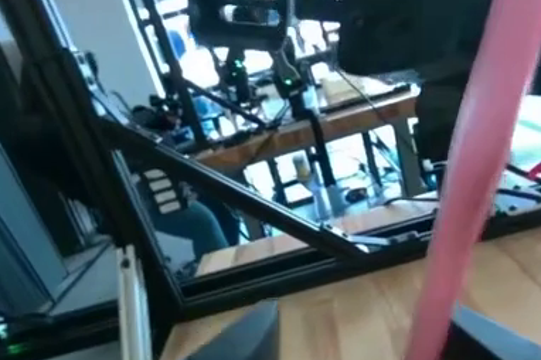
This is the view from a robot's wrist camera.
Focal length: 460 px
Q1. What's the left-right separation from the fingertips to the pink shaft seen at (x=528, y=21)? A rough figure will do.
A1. Approximately 0.02 meters right.

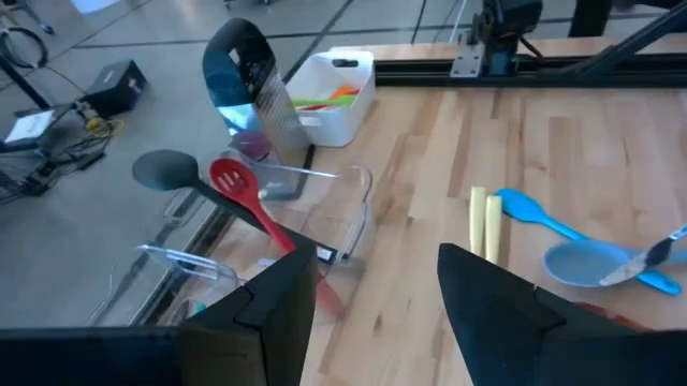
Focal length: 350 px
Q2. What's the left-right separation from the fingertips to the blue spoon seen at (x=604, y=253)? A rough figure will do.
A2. Approximately 0.26 meters right.

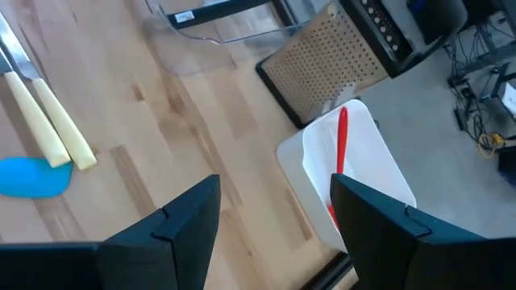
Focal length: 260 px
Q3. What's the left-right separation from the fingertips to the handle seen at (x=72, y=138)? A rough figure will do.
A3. Approximately 0.21 meters left.

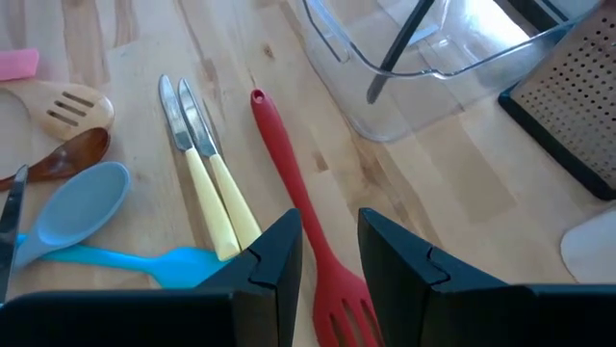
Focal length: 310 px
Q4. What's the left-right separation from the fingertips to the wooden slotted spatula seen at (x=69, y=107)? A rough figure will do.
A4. Approximately 0.25 meters left.

